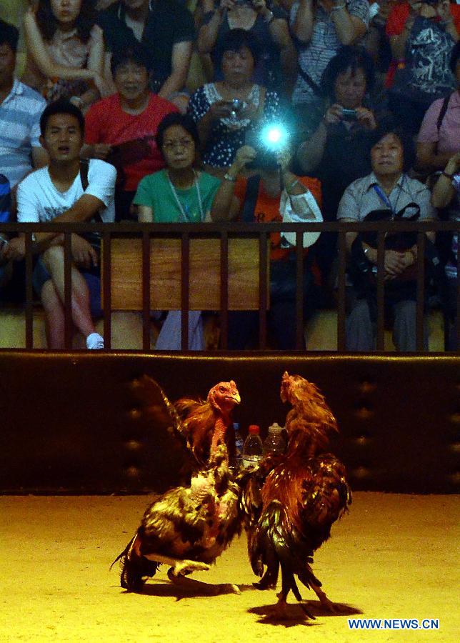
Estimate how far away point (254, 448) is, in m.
5.168
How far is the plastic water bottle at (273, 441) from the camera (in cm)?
504.7
